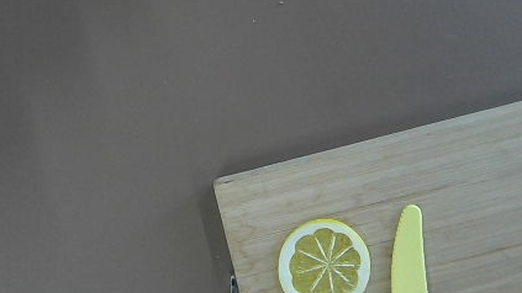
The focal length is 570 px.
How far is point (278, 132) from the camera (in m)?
0.383
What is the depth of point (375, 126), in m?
0.383
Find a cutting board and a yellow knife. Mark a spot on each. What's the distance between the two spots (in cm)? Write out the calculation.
Cutting board: at (504, 181), depth ≈ 36.5 cm
Yellow knife: at (409, 270), depth ≈ 36.0 cm
Difference in the image plane ≈ 8.3 cm
Depth difference = 36.5 - 36.0 = 0.5 cm
Distance = sqrt(difference in the image plane^2 + depth difference^2) = sqrt(8.3^2 + 0.5^2) = 8.3 cm
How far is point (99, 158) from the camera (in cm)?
38.4
